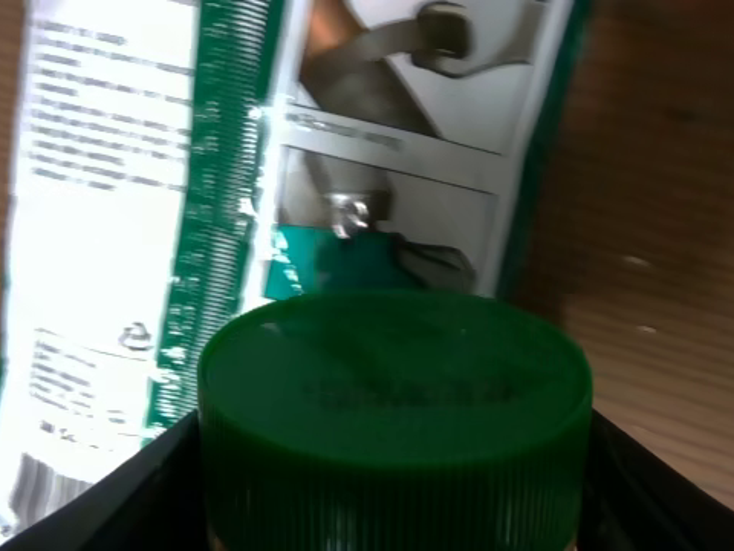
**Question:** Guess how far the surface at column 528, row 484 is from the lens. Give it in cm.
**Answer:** 6.6 centimeters.

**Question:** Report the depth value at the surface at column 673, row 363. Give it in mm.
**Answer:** 122 millimeters.

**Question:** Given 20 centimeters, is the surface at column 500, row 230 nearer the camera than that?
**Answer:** Yes.

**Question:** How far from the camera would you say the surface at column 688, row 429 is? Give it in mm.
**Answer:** 124 millimeters.

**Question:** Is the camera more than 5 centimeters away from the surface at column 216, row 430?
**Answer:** Yes.

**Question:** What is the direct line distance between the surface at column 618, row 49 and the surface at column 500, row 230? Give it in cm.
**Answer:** 5.0 centimeters.

